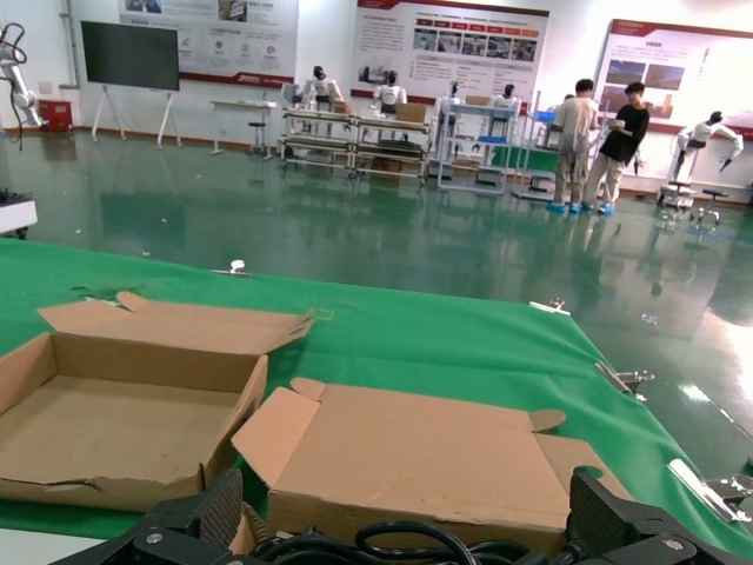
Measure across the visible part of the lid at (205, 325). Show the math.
Real size ≈ 31.2 cm
Edge pixels: (46, 308), (302, 336)
Size in the image = √((302 - 46)² + (336 - 308)²) = 258 px
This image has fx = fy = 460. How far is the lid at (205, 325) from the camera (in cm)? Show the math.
Depth = focal length · real size / size in the image = 460 · 31.2 / 258 = 55.6 cm
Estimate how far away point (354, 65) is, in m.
6.17
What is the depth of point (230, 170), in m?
5.71
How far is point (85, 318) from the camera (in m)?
0.57
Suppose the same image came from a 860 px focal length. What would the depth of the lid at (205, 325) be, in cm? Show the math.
Depth = focal length · real size / size in the image = 860 · 31.2 / 258 = 104.0 cm
